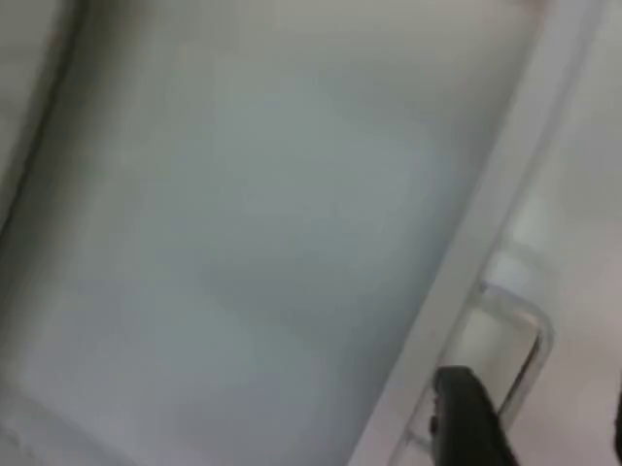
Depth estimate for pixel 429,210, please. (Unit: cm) 25.3 cm.
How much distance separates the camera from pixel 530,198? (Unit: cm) 23.9 cm.
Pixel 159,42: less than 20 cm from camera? No.
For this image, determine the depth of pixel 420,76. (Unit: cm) 25.9 cm.
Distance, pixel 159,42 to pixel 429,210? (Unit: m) 0.164 m.
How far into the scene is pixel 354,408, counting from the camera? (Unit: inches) 10.3 in.
